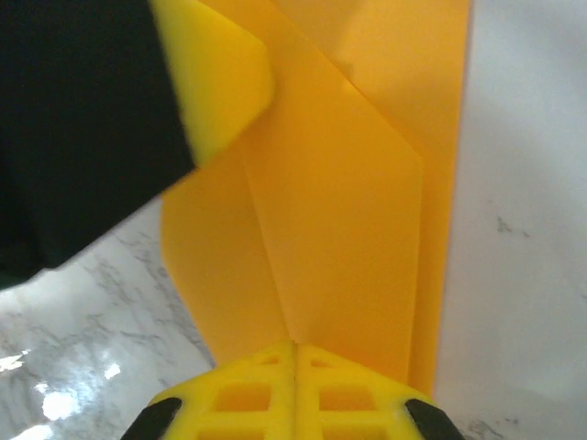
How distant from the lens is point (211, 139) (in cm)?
7.7

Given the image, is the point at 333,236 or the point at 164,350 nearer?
the point at 333,236

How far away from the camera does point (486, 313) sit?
0.078m

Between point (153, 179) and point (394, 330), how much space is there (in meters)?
0.066

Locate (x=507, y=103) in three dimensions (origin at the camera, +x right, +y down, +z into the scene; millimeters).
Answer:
(44, -25, 73)

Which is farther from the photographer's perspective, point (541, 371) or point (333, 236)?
point (333, 236)

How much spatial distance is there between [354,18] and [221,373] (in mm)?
88

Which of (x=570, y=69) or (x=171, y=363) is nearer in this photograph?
(x=570, y=69)

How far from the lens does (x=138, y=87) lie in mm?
66

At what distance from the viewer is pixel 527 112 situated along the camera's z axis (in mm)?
71

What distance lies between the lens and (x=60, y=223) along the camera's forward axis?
2.56 inches

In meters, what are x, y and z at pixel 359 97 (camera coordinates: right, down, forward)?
(0.016, -0.031, 0.089)

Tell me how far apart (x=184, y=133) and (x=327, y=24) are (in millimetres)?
49

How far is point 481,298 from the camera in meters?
0.078

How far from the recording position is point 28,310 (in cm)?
20.2

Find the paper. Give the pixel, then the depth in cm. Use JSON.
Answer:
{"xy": [348, 229], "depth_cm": 9.4}

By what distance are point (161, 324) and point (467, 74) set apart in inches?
5.08

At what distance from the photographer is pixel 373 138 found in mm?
88
